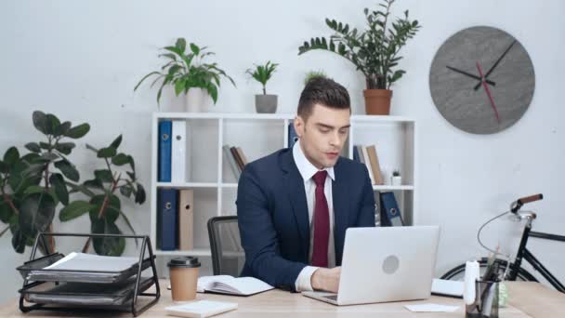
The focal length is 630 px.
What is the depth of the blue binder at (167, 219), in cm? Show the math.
Edges: (168, 188), (167, 250)
True size: about 33.1 cm
Size in the image = sqrt((168 - 167)^2 + (250 - 188)^2) = 62 px
Distance from the camera = focal length * true size / size in the image = 630 * 33.1 / 62 = 336.3 cm
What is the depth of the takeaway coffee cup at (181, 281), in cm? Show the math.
Edges: (183, 255), (183, 301)
True size: about 12.1 cm
Size in the image = 301 - 255 = 46 px
Distance from the camera = focal length * true size / size in the image = 630 * 12.1 / 46 = 165.7 cm
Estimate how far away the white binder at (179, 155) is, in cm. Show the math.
Edges: (178, 120), (178, 183)
True size: about 33.7 cm
Size in the image = 183 - 120 = 63 px
Distance from the camera = focal length * true size / size in the image = 630 * 33.7 / 63 = 337.0 cm
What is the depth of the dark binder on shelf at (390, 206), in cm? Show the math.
Edges: (389, 191), (392, 226)
True size: about 19.3 cm
Size in the image = sqrt((392 - 389)^2 + (226 - 191)^2) = 35 px
Distance from the camera = focal length * true size / size in the image = 630 * 19.3 / 35 = 347.4 cm
